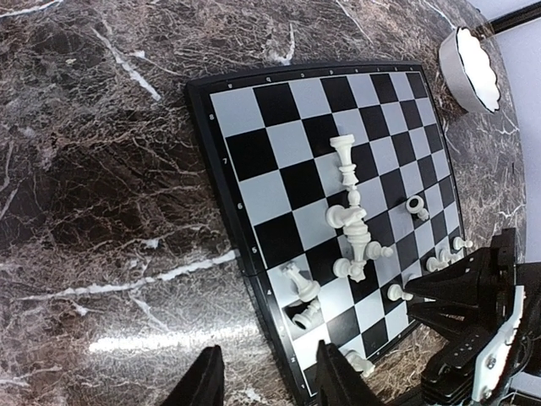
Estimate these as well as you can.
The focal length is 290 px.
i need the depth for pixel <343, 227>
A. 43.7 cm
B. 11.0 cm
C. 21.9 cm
C
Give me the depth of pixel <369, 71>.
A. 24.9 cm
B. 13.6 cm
A
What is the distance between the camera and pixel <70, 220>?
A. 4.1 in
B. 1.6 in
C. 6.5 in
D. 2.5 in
C
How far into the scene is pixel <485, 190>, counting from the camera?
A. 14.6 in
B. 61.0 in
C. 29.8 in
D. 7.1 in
A
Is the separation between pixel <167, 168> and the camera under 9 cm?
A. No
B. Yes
A
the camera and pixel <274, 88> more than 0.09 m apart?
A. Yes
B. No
A
